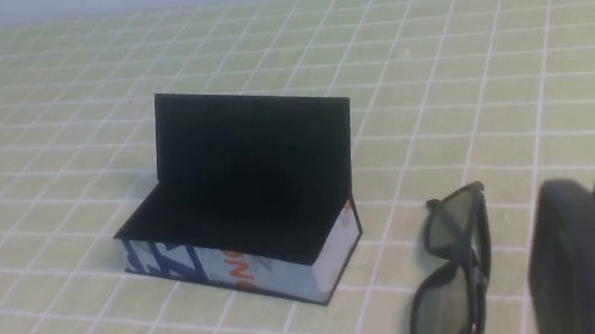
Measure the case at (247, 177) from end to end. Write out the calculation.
Actual size: about 13.4 cm
Opposite edges: (229, 288), (261, 96)
Size in pixels = sqrt((261 - 229)^2 + (288 - 96)^2) = 195 px
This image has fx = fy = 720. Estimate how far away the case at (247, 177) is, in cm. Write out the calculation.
Distance from the camera = focal length * actual size / size in pixels = 720 * 13.4 / 195 = 49.5 cm
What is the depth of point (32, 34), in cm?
100.6
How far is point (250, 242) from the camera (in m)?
0.487
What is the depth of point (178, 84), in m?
0.777
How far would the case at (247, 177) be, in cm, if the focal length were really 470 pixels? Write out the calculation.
Distance from the camera = focal length * actual size / size in pixels = 470 * 13.4 / 195 = 32.3 cm
